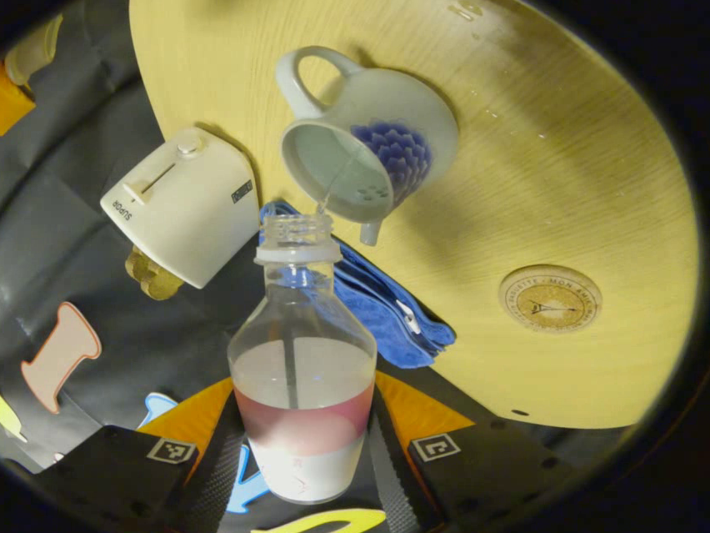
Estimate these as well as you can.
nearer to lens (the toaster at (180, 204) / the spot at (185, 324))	The toaster at (180, 204).
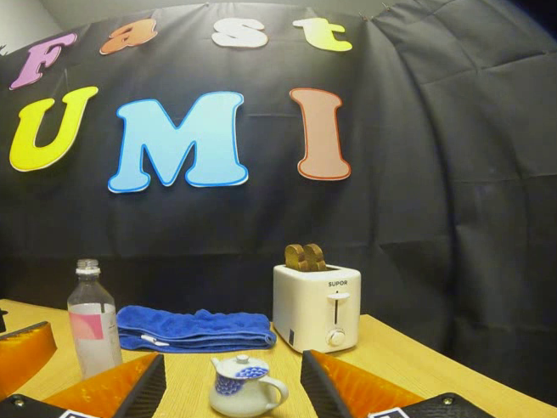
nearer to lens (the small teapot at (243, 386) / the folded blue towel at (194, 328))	The small teapot.
